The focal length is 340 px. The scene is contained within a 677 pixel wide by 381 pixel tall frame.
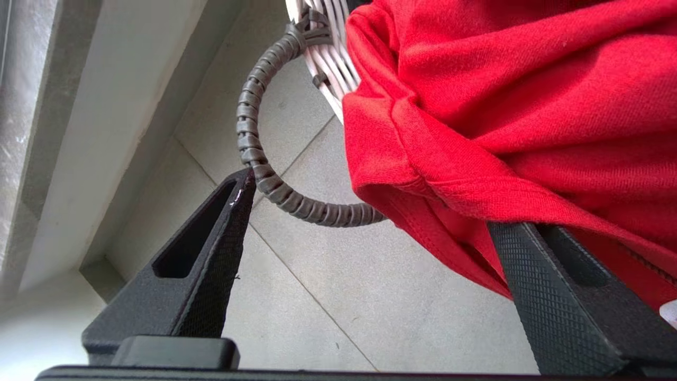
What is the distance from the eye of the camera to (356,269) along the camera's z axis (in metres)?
0.663

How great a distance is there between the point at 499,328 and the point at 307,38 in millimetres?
570

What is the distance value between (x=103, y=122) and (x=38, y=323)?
2.238ft

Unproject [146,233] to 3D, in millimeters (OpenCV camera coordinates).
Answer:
(-506, 103, 908)

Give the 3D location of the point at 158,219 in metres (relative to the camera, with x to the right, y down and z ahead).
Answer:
(-0.452, 0.062, 0.866)

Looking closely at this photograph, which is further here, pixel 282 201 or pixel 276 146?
pixel 276 146

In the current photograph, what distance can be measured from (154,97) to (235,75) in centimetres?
14.4

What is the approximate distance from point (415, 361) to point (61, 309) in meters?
0.940

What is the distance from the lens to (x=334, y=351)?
2.522 ft

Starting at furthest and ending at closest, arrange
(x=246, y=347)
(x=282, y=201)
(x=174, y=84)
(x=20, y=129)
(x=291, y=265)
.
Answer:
(x=246, y=347)
(x=291, y=265)
(x=174, y=84)
(x=20, y=129)
(x=282, y=201)

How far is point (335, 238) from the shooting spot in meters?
0.660

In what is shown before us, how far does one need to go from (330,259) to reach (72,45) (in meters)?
0.508

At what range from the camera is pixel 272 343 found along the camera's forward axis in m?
0.853

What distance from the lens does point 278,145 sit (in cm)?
64.0

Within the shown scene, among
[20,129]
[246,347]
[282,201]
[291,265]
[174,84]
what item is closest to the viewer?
[282,201]

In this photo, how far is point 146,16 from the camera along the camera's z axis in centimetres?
44.4

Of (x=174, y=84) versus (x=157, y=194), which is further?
(x=157, y=194)

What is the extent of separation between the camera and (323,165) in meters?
0.617

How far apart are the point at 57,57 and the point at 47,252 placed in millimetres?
563

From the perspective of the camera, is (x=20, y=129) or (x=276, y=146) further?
(x=276, y=146)

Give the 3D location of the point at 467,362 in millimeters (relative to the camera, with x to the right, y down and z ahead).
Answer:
(239, 309, 629)

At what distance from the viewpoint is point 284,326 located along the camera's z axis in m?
0.813

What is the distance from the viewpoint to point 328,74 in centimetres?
21.3
